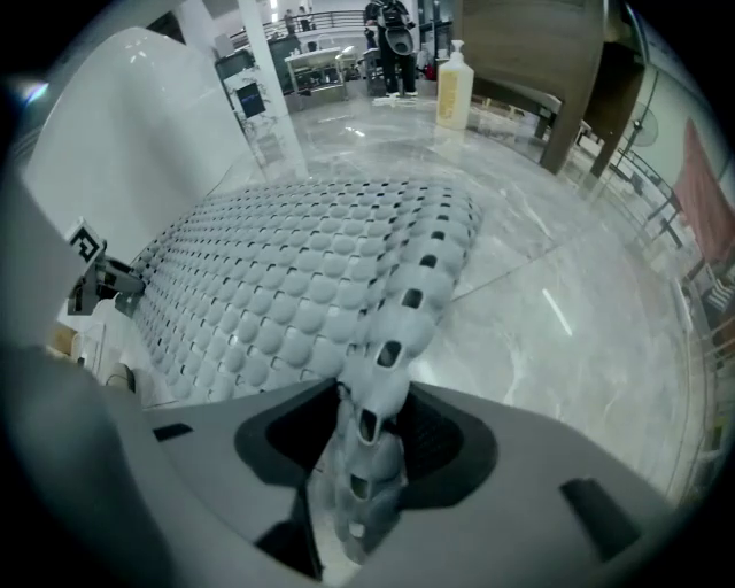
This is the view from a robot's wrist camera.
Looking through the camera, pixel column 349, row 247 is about 14.3 centimeters away.
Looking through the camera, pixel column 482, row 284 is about 13.4 centimeters away.
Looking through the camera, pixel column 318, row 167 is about 28.7 centimeters away.
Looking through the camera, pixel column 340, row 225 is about 15.4 centimeters away.
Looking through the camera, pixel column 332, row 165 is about 28.1 centimeters away.
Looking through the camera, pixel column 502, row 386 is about 9.4 centimeters away.
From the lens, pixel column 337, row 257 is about 14.1 centimeters away.
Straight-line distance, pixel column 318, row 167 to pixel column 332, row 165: 3.0 centimeters.
